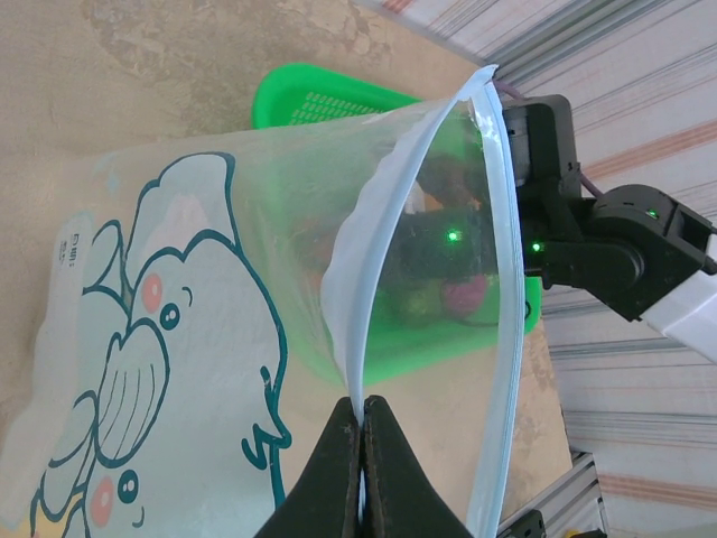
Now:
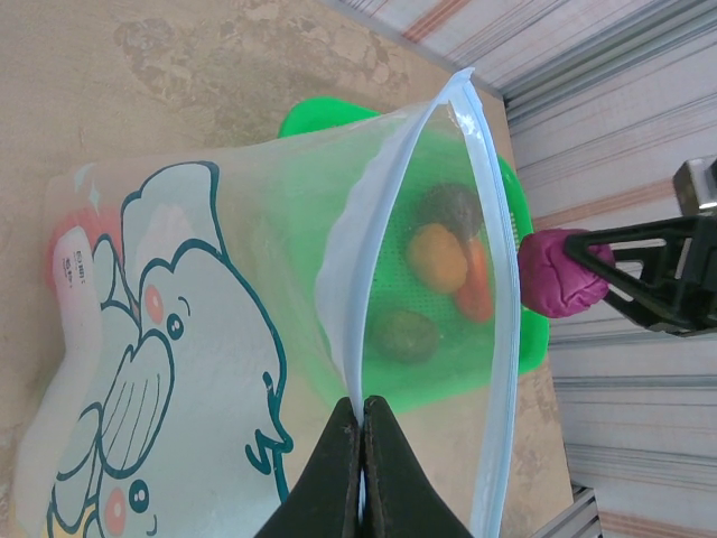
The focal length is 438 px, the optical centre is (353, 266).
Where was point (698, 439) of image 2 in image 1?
[693, 399]
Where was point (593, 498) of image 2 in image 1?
[592, 462]
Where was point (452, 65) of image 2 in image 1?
[435, 35]
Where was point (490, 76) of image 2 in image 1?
[475, 45]
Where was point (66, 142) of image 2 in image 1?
[37, 119]
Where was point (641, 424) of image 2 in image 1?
[637, 387]
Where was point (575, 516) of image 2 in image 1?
[574, 480]
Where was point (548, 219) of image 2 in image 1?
hidden
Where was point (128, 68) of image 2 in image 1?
[97, 43]
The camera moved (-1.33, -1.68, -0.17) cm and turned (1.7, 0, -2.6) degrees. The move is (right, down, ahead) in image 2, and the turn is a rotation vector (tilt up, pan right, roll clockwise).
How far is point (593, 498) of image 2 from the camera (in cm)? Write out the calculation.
Same point in image 1: (592, 462)
Lens distortion: small
Without the rotation = (592, 462) rotated by (-1.7, 0, 2.6) degrees = (586, 489)
Shift in y = 489 - 498 = -9 px, too small to triangulate
Estimated depth: about 73.3 cm
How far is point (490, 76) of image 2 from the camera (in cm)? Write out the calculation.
Same point in image 1: (475, 45)
Lens distortion: small
Without the rotation = (475, 45) rotated by (-1.7, 0, 2.6) degrees = (483, 67)
Shift in y = 67 - 76 = -9 px, too small to triangulate
Estimated depth: about 80.5 cm
